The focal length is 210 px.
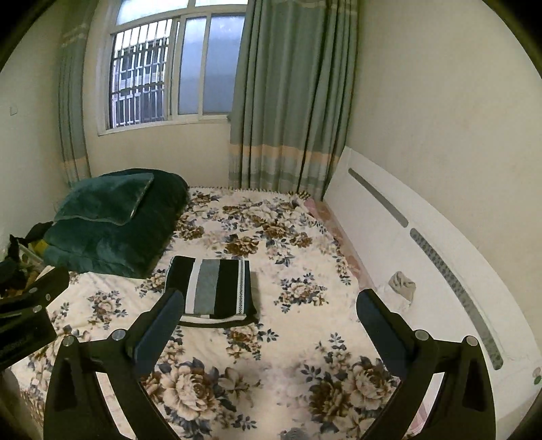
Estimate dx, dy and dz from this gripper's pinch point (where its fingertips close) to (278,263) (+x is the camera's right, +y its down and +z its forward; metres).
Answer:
(0.016, 0.129, 0.832)

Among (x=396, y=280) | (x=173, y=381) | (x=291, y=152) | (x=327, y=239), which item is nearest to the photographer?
(x=173, y=381)

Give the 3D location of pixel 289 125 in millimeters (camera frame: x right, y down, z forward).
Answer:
(113, -804, 1480)

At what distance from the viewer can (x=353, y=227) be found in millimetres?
1242

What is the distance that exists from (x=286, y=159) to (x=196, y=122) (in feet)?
2.628

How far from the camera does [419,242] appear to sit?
731 mm

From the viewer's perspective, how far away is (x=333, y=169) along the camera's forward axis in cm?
165.7

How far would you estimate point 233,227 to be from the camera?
3.773ft

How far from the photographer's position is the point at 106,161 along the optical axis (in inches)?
54.88

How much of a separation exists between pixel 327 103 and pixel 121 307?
5.907 ft

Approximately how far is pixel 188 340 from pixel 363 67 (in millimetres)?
1950

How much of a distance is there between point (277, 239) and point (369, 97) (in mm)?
1163

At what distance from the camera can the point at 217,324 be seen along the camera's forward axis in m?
0.650

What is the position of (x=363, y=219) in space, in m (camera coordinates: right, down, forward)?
(0.524, -0.053, 1.162)

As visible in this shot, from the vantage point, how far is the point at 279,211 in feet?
4.462

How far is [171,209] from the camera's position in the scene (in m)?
1.077

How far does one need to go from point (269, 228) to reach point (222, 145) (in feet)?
2.852

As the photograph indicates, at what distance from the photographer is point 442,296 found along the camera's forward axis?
1.802ft

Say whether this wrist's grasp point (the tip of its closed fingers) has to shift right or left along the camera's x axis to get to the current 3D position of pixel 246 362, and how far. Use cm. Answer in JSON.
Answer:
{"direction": "left", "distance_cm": 9.5}

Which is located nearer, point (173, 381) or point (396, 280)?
point (173, 381)

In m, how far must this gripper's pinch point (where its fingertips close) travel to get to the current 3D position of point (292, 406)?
0.591

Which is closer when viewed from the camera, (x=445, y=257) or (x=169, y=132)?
(x=445, y=257)

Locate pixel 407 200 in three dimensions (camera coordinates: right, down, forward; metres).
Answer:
(0.630, -0.133, 0.840)

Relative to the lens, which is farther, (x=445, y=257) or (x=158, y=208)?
(x=158, y=208)

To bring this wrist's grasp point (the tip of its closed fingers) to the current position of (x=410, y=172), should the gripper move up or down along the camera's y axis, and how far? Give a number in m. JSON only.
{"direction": "up", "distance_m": 0.310}

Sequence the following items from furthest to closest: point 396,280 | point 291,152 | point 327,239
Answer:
point 291,152
point 327,239
point 396,280

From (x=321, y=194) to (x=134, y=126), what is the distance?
5.922 ft
